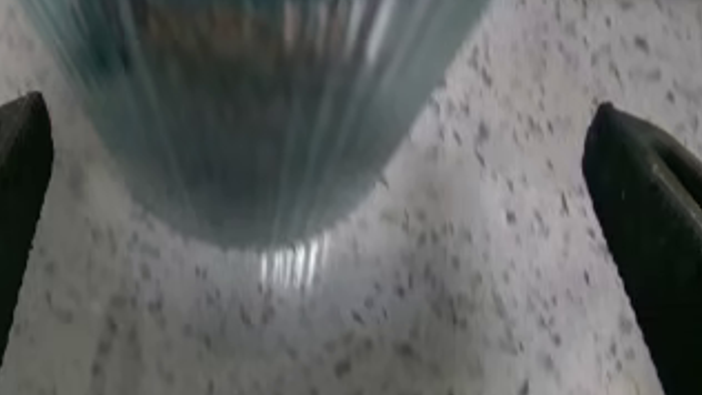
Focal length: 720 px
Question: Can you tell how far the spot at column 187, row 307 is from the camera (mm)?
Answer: 161 mm

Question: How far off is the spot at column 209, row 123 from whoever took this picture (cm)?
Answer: 10.3 cm

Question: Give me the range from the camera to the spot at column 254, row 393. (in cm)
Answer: 15.6 cm

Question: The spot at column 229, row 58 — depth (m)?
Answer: 0.086 m

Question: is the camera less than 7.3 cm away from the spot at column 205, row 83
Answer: nope

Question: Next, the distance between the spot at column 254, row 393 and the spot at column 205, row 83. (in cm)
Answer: 8.6 cm

